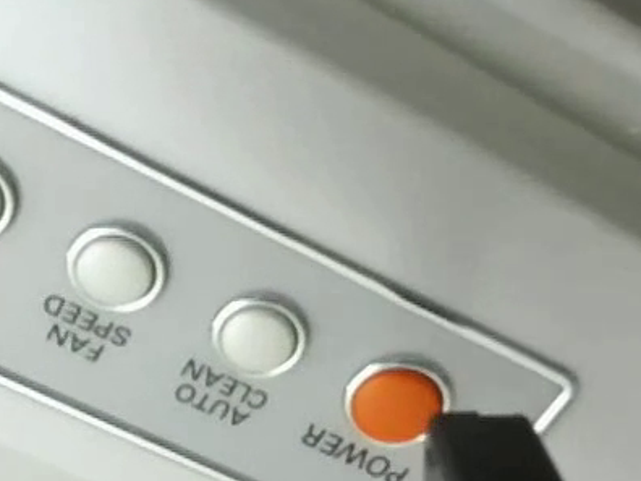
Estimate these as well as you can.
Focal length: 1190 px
Seen from the camera, the spot at (x=497, y=20) lies at a depth of 179 mm.
Ranking the spot at (x=267, y=127) and the spot at (x=57, y=452) by depth, the farther comes out as the spot at (x=57, y=452).
Relative to the camera, the round orange power button at (x=395, y=400) sits at a depth of 196 mm.
The spot at (x=75, y=7) lies at roughly 165 mm from the camera.
